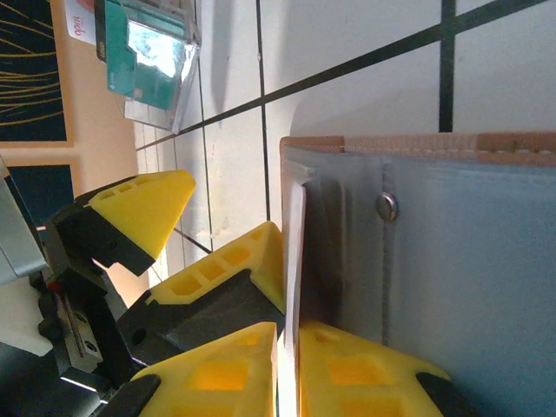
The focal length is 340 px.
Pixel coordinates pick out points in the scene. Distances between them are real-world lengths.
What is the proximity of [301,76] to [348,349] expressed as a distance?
0.105 m

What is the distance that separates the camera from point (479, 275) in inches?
2.85

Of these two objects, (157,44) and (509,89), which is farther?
(157,44)

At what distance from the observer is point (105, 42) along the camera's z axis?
0.940 feet

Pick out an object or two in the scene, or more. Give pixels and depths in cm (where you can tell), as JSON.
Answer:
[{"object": "clear box", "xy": [148, 61]}, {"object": "open card holder", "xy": [469, 278], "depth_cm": 7.5}]

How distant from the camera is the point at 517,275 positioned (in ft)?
0.216

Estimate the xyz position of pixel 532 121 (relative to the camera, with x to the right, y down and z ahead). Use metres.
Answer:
(0.050, -0.018, 0.066)

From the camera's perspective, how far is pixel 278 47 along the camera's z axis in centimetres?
15.0

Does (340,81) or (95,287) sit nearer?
(340,81)

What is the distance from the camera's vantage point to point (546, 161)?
0.202 feet

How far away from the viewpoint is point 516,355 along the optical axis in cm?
6.8

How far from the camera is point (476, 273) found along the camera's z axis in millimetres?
73

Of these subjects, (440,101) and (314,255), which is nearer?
(440,101)

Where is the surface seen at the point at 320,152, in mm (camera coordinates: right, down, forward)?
(15, -22, 124)

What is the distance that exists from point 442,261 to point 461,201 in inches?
0.58

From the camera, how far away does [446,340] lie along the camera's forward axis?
81 millimetres

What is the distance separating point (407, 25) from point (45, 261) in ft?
0.477
